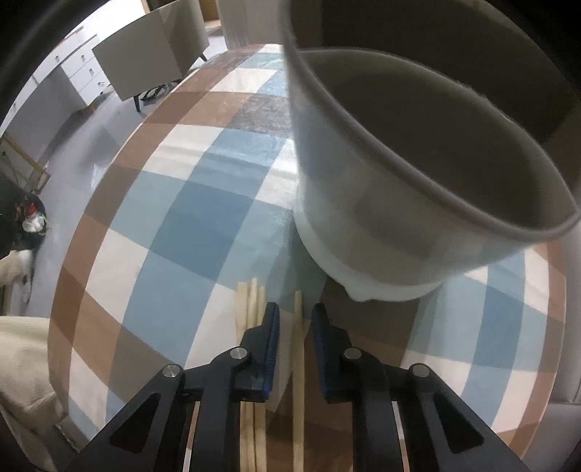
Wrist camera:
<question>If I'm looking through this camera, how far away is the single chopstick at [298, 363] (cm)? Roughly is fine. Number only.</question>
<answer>12</answer>
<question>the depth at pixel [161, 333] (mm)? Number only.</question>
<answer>123</answer>
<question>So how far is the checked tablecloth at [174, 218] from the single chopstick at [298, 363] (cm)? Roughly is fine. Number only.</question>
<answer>13</answer>
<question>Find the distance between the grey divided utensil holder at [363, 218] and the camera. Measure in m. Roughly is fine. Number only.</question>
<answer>0.06</answer>
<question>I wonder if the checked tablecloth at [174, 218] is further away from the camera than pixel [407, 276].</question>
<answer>yes</answer>
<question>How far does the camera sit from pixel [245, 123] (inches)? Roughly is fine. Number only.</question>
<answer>7</answer>
